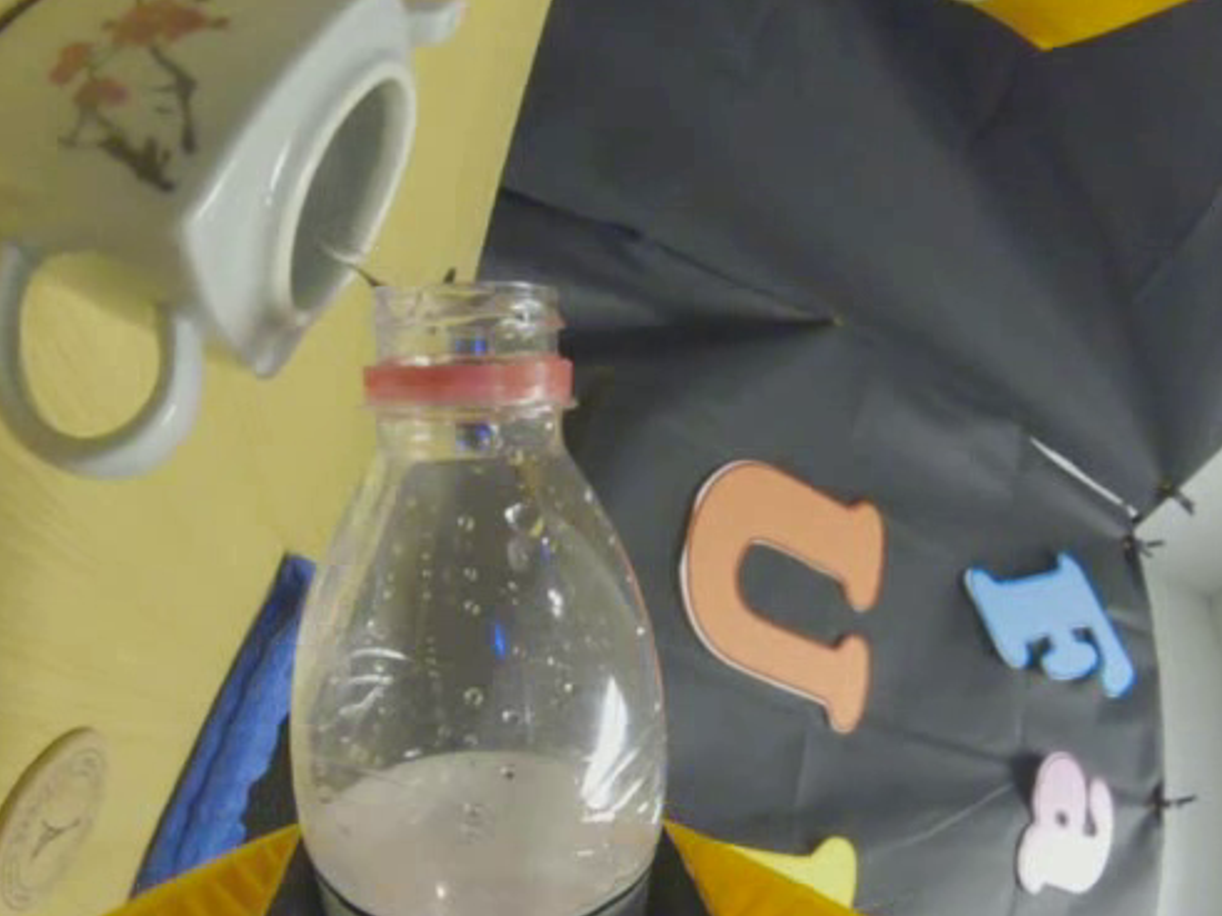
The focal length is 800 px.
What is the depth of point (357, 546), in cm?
11.0
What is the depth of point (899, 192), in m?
0.958
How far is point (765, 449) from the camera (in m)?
1.009
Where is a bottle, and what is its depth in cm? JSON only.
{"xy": [479, 668], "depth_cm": 10.2}
